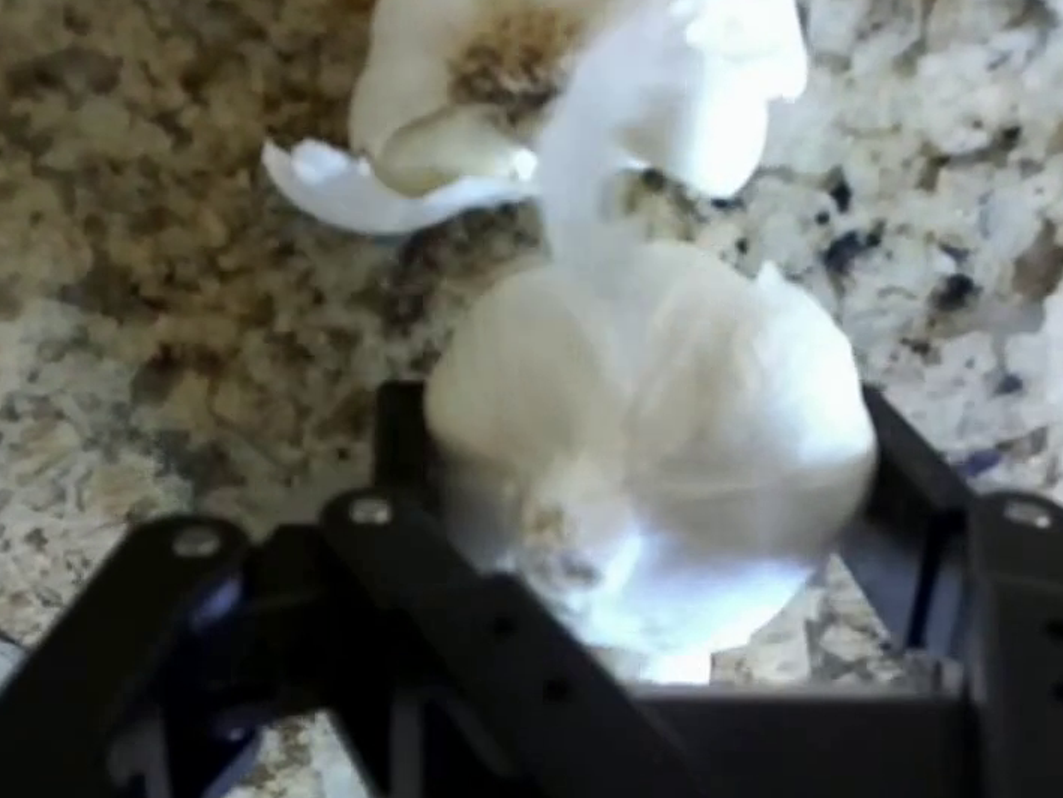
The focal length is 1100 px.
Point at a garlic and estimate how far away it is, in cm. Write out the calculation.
Location: (645, 413)
Edge pixels: (536, 143), (731, 646)
Size in the image = sqrt((731 - 536)^2 + (646 - 143)^2) = 539 px
True size: about 6.9 cm
Depth = focal length * true size / size in the image = 1100 * 6.9 / 539 = 14.1 cm
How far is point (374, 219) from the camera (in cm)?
15.0
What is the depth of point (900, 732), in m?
0.092
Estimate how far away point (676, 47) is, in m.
0.122
